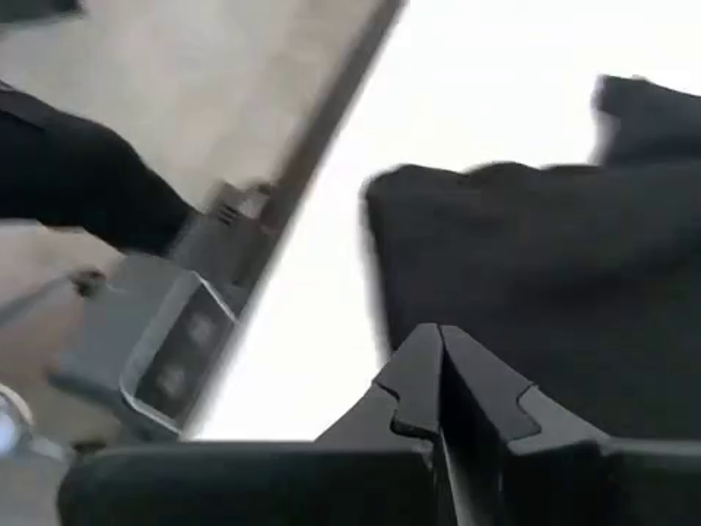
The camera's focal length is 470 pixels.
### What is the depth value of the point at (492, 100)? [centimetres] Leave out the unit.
25.5

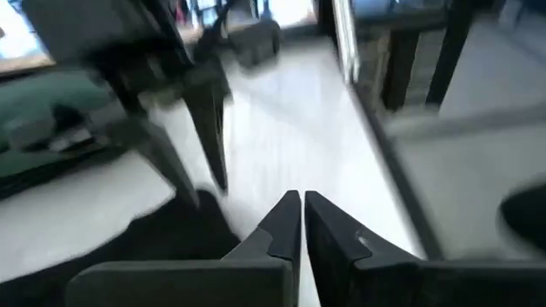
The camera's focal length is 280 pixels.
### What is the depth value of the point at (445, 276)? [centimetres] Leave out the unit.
3.5

